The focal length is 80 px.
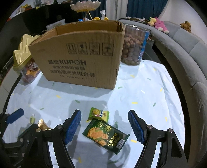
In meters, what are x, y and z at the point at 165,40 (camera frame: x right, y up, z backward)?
(0.894, 0.712, -0.756)

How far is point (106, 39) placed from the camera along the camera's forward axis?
3.92 inches

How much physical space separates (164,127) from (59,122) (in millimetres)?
269

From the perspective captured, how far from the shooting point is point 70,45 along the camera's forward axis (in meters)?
0.11

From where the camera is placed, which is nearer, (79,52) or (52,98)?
(79,52)

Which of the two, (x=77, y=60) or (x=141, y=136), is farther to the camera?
(x=77, y=60)

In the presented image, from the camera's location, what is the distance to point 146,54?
355 mm

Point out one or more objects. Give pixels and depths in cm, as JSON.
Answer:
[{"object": "dark green cracker packet", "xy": [106, 135], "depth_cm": 13.9}, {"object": "smaller light-green packet", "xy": [99, 114], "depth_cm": 15.8}, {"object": "pale cloth", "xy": [149, 90], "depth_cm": 21.5}]

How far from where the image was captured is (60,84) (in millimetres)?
223

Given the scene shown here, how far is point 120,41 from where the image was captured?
10.0 centimetres

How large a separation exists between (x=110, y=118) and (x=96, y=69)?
0.365ft

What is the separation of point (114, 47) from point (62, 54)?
0.326ft

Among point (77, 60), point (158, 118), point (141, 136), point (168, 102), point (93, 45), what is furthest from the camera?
point (168, 102)

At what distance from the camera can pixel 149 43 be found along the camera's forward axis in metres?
1.17

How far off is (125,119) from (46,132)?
0.517ft

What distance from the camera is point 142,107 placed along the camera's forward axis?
185 mm

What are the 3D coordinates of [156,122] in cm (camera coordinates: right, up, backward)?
(13.1, -8.5, -15.9)

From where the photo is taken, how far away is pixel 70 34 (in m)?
0.10
